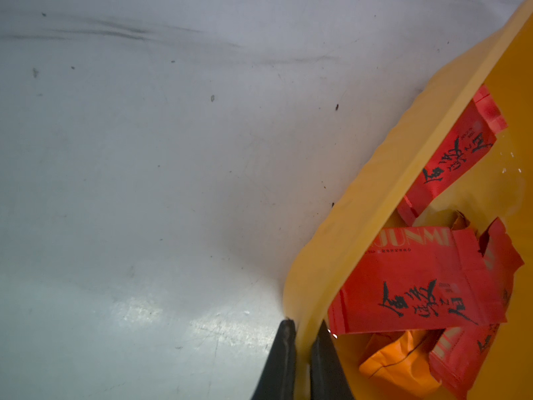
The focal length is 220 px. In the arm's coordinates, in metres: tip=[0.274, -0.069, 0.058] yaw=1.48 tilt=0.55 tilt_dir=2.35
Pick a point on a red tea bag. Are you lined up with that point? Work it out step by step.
Red tea bag: at (469, 139)
Going straight down, the gripper lands at: (264, 284)
Offset right in the picture ≈ 0.108 m
Offset up in the picture ≈ 0.079 m
Picture right, in the arm's axes = (cos(yaw), sin(yaw)) = (cos(1.48), sin(1.48)) = (0.091, 0.996)
Picture up, in the arm's axes = (-sin(yaw), cos(yaw)) = (-0.996, 0.091)
Move = offset right × picture right + offset up × picture up = 0.108 × (0.091, 0.996) + 0.079 × (-0.996, 0.091) = (-0.069, 0.115) m
New position = tip + move = (0.274, -0.069) + (-0.069, 0.115) = (0.205, 0.046) m
Distance to move = √((-0.069)² + 0.115²) = 0.134 m
Lined up (within 0.02 m)? 0.134 ≥ 0.02, so no
